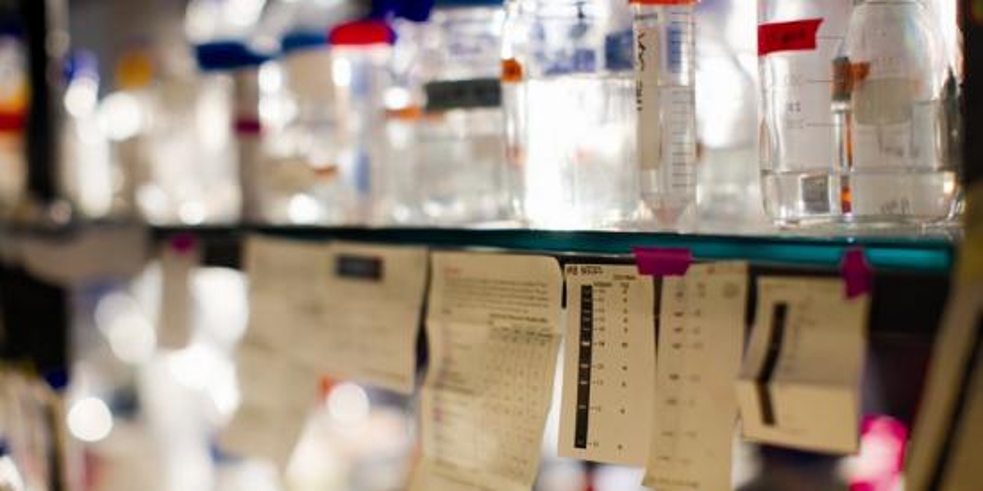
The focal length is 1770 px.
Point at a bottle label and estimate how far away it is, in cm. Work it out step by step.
Position in the image: (463, 93)
Opposite edges: (428, 97), (501, 91)
Span in pixels = √((501 - 428)² + (97 - 91)²) = 73 px
Actual span ≈ 4.1 cm
Distance from the camera = focal length · actual span / span in pixels = 1770 · 4.1 / 73 = 99.4 cm
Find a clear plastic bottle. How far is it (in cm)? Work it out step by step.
Position in the image: (358, 118)
Opposite edges: (351, 222), (365, 20)
Span in pixels = √((365 - 351)² + (222 - 20)²) = 202 px
Actual span ≈ 13.0 cm
Distance from the camera = focal length · actual span / span in pixels = 1770 · 13.0 / 202 = 113.9 cm
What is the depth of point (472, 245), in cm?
92.2
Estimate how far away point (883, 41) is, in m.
0.796
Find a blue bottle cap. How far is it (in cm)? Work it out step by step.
Position in the image: (227, 56)
Opposite edges: (195, 56), (268, 58)
Span in pixels = √((268 - 195)² + (58 - 56)²) = 73 px
Actual span ≈ 4.8 cm
Distance from the camera = focal length · actual span / span in pixels = 1770 · 4.8 / 73 = 116.4 cm
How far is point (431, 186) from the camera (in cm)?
107.5
